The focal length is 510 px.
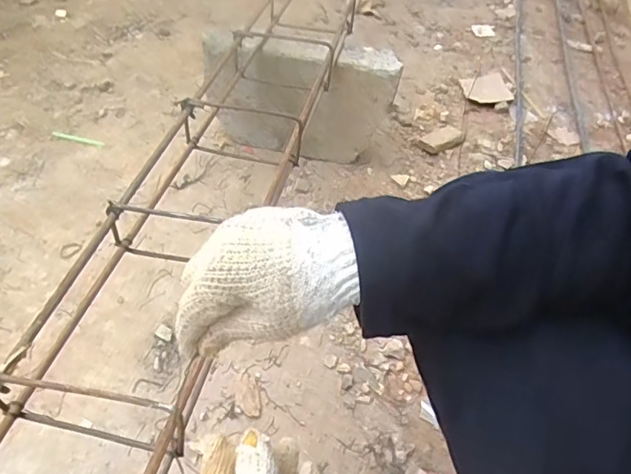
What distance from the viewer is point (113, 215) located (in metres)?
0.48

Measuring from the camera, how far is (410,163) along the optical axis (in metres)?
0.96

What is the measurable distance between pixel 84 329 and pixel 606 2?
4.919 ft

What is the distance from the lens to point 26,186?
894 millimetres

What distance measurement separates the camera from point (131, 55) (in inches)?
48.59

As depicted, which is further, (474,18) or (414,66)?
(474,18)

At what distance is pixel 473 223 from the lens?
287 millimetres

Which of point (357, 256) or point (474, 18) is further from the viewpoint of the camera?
point (474, 18)

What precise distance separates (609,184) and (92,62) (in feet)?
4.04

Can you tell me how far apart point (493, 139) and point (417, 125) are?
0.495ft

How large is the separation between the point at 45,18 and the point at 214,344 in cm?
141.2

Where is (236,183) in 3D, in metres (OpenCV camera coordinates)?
(-0.140, -0.096, 0.913)

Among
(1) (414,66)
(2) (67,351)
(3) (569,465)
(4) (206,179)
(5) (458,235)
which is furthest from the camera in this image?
(1) (414,66)

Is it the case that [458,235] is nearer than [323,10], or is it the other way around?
[458,235]

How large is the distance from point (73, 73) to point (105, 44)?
157 mm

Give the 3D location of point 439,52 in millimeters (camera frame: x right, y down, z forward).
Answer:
(310, -460, 1283)

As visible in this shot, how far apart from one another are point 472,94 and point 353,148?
0.36m

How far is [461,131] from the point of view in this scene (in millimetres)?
1017

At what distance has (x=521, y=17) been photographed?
1.37 m

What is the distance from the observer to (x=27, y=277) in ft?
2.48

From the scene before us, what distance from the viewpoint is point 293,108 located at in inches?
35.36

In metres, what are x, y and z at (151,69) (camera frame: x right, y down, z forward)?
(-0.376, -0.384, 1.181)

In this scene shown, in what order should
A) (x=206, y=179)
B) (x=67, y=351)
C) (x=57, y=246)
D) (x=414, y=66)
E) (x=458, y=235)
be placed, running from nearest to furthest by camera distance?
(x=458, y=235) < (x=67, y=351) < (x=57, y=246) < (x=206, y=179) < (x=414, y=66)
